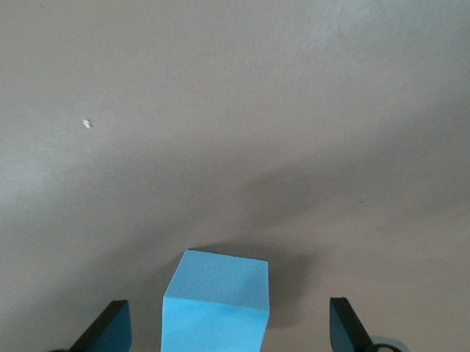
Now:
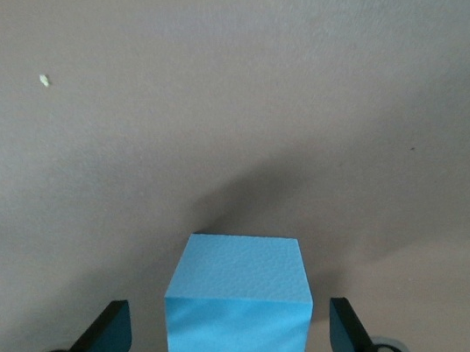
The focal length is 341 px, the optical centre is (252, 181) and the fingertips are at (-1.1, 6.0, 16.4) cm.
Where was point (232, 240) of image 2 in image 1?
[217, 258]
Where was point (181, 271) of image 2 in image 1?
[176, 279]
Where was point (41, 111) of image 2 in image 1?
[81, 146]
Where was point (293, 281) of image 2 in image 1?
[258, 294]
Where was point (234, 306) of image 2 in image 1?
[214, 310]
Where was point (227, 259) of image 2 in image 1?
[211, 273]
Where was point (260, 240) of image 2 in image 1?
[239, 259]
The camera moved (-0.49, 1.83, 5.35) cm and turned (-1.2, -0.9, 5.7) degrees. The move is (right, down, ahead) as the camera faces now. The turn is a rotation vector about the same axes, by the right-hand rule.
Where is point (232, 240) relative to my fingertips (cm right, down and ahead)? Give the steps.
Match in image 1: (217, 258)
Lens distortion: small
Without the rotation = (217, 258) rotated by (1.2, 0.9, -5.7) degrees = (230, 253)
Parallax in y = 253 - 240 = 13 px
Pixels from centre = 253 - 181 = 72 px
Depth = (focal length * move down - pixels from centre * move ahead) / parallax = (341 * 1.83 - 72 * 5.35) / 13 = (624.03 - 385.2) / 13 = 238.83 / 13 = 18.4 cm
Right of the camera = (x - centre x) * depth / focal length = (232 - 252) * 18.4 / 341 = -1.1 cm
Down from the camera = (y - centre y) * depth / focal length = (240 - 181) * 18.4 / 341 = 3.2 cm
Offset = (right, down, depth) - fingertips = (-1.1, 3.2, 18.4) - (-1.1, 6.0, 16.4) = (0.0, -2.8, 2.0) cm
Between the fingers? no
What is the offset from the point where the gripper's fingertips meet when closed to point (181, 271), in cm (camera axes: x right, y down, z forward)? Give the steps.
Match in image 1: (176, 279)
Lens distortion: small
Without the rotation = (176, 279) rotated by (1.2, 0.9, -5.7) degrees = (192, 278)
Parallax in x = 192 - 181 = 11 px
Pixels from centre = 192 - 252 = -60 px
Depth = (focal length * move right - pixels from centre * move ahead) / parallax = (341 * (-0.49) - (-60) * 5.35) / 11 = (-167.09 - (-321)) / 11 = 153.91 / 11 = 14.0 cm
Right of the camera = (x - centre x) * depth / focal length = (181 - 252) * 14.0 / 341 = -2.9 cm
Down from the camera = (y - centre y) * depth / focal length = (271 - 181) * 14.0 / 341 = 3.7 cm
Offset = (right, down, depth) - fingertips = (-2.9, 3.7, 14.0) - (-1.1, 6.0, 16.4) = (-1.8, -2.3, -2.4) cm
Between the fingers? no
